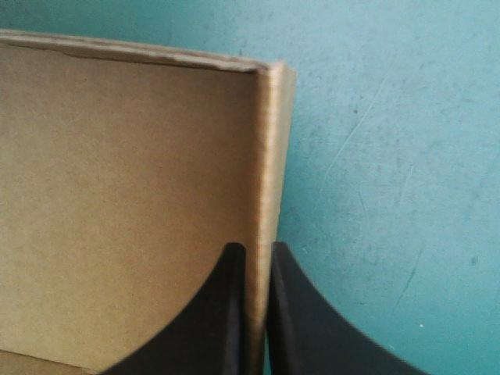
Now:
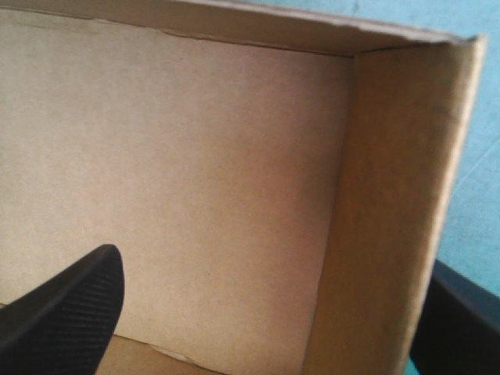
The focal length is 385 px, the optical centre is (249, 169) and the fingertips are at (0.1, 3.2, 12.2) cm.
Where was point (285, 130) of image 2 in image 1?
[194, 146]
